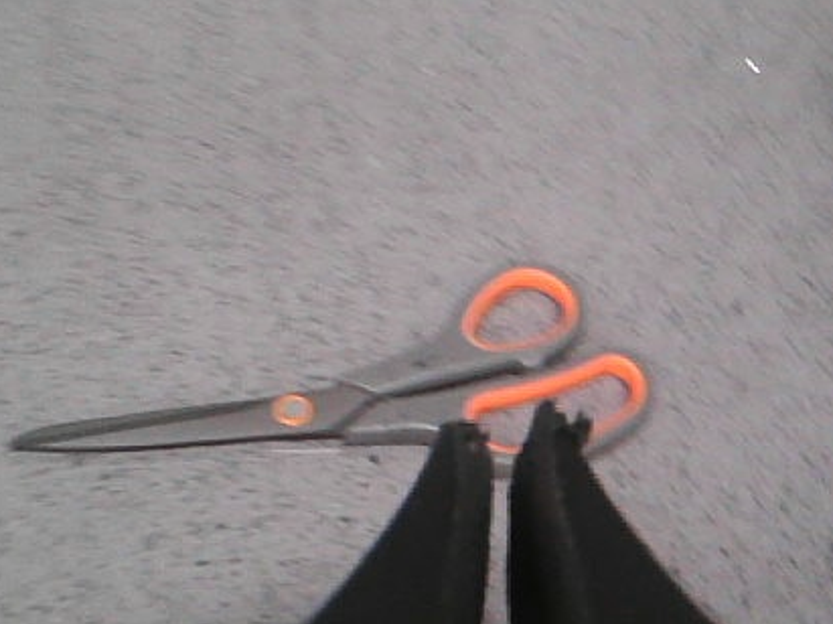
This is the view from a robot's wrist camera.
Q1. How far forward along the tool axis does the scissors sit relative to the gripper's fingertips?
A: 100 mm B: 189 mm
A1. B

Q2. Camera view: the scissors left or right of the gripper?
A: left B: right
A2. A

